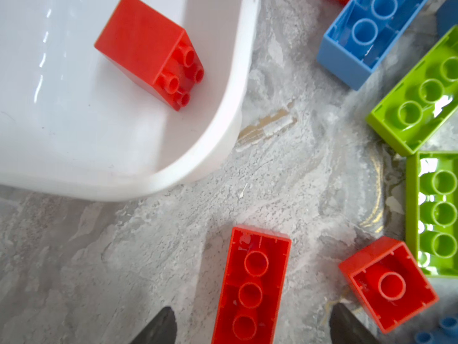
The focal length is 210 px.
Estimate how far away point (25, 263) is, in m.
0.147
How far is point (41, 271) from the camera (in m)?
0.146
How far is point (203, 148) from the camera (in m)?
0.072
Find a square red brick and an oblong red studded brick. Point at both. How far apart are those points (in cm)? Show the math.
Square red brick: at (143, 43), depth ≈ 10.8 cm
Oblong red studded brick: at (251, 295), depth ≈ 11.7 cm
Gap in the image plane ≈ 13.6 cm
Depth gap = 11.7 - 10.8 = 0.9 cm
Total distance = √(gap in the image plane² + depth gap²) = √(13.6² + 0.9²) = 13.6 cm
